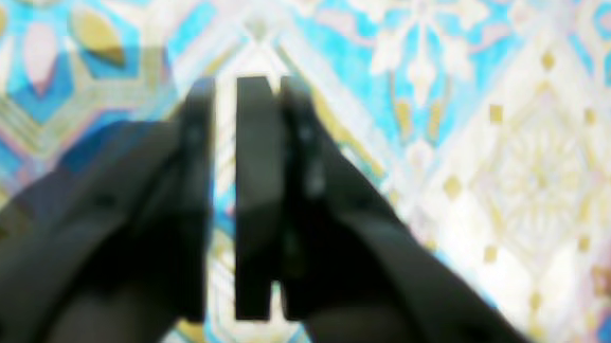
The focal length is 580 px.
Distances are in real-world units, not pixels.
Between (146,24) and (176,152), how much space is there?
0.209ft

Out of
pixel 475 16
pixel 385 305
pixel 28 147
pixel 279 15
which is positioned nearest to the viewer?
pixel 385 305

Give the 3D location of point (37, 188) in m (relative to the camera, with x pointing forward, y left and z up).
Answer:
(0.135, 0.065, -0.004)

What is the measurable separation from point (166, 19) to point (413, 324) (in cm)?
10.9

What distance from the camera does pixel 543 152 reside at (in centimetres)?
22.5

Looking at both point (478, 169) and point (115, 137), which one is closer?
point (115, 137)

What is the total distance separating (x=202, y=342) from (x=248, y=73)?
0.251 feet

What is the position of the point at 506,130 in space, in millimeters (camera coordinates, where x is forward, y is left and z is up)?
(215, -71, 15)

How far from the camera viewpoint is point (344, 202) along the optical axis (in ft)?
0.284

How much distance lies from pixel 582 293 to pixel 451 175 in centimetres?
8.7

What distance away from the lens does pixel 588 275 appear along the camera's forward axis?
9.61 inches

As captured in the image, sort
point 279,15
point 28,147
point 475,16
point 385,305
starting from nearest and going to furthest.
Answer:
point 385,305 < point 28,147 < point 279,15 < point 475,16

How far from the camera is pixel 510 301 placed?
0.223m

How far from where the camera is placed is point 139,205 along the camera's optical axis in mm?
84

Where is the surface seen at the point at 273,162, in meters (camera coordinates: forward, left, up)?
(0.095, 0.006, 0.002)

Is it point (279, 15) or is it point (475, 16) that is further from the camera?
point (475, 16)

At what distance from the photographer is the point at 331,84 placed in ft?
0.576

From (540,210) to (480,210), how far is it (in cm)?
3.1

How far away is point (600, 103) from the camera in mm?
239

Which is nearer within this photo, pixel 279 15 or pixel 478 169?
pixel 279 15

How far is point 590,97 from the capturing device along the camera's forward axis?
23.6 centimetres

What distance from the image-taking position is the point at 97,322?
75mm

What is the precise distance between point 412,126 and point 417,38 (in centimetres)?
2.9
